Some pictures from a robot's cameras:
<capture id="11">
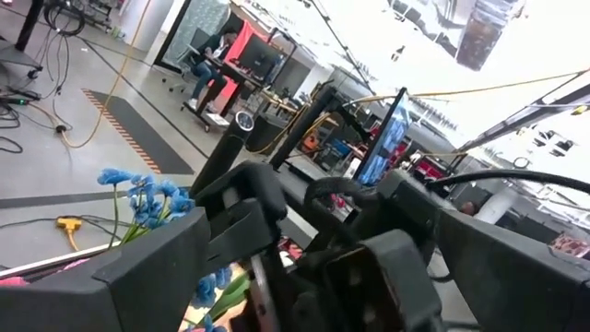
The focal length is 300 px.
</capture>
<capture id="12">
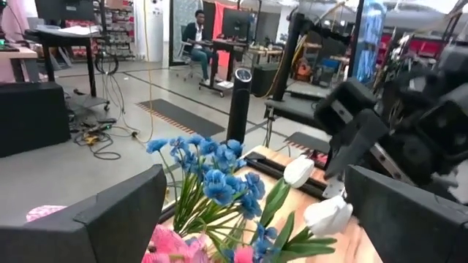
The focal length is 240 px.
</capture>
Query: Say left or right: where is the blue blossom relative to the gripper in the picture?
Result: Left.
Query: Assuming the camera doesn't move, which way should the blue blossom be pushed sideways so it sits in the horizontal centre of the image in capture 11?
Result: Right.
